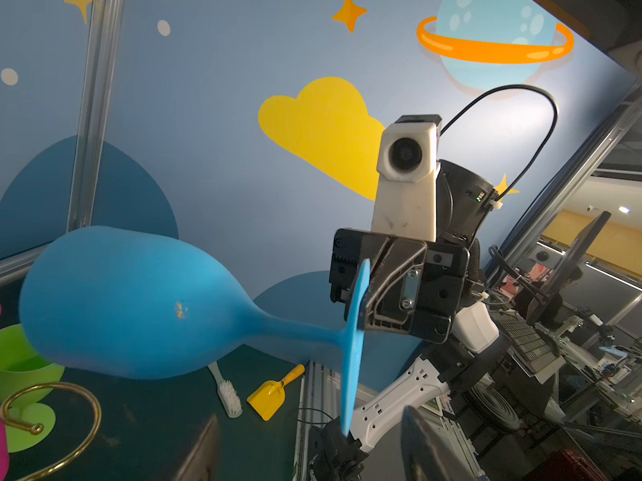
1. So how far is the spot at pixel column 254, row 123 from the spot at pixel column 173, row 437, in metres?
0.618 m.
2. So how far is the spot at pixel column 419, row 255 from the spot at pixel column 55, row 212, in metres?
0.817 m.
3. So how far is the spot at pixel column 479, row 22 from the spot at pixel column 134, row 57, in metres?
0.699 m.
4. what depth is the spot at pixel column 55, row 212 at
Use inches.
24.2 in.
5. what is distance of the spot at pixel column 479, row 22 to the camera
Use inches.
22.9 in.
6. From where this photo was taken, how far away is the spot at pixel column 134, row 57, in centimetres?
58.8 cm.
